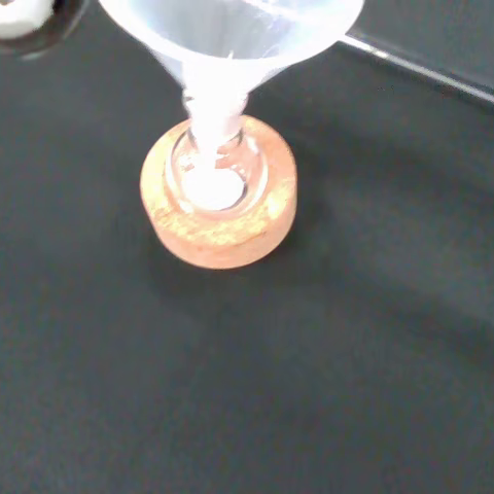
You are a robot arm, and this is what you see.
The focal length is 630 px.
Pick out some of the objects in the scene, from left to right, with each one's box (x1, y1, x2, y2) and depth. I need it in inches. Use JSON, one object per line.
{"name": "cork ring stand", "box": [140, 116, 296, 270], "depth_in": 11.8}
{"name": "round-bottom glass flask", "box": [165, 92, 269, 219], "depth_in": 11.7}
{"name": "white powder", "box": [182, 168, 245, 211], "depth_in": 11.9}

